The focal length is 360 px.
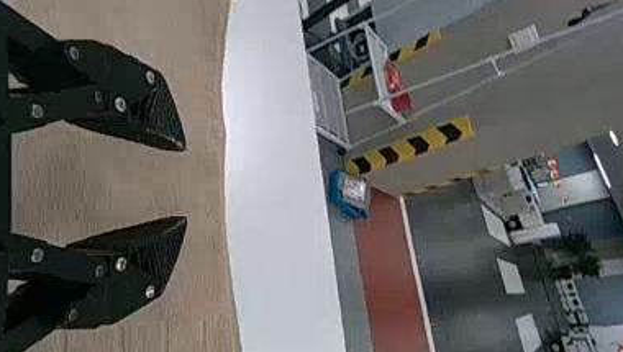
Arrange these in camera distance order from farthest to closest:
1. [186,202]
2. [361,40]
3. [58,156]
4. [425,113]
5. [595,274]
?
[595,274]
[361,40]
[425,113]
[186,202]
[58,156]

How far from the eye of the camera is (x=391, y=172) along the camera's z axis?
7.753 ft

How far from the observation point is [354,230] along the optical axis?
2.27 m

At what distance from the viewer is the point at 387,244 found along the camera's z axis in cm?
260.9

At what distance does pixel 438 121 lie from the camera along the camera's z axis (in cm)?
202.7

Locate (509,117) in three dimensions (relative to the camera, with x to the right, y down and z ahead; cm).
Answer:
(102.2, -30.5, 184.5)

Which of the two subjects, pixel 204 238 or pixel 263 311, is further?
pixel 263 311

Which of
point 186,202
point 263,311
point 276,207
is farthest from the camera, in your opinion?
point 276,207

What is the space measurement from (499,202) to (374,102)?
22.117 ft

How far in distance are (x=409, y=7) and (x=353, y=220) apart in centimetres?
142.6

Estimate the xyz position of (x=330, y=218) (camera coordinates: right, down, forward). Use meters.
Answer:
(0.108, 0.248, 2.068)

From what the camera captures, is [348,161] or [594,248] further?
[594,248]

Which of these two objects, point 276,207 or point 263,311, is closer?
point 263,311

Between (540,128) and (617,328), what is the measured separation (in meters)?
12.35

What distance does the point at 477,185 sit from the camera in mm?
6361

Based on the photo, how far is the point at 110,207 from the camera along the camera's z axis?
8.43 inches

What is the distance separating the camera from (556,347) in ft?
24.28

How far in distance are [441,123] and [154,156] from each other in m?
1.97

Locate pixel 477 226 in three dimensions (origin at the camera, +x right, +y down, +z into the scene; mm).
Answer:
(2536, 776, 5418)

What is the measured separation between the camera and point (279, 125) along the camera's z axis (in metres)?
0.43

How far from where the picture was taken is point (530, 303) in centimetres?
698.5

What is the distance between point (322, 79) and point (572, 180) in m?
12.60

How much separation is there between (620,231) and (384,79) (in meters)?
12.89
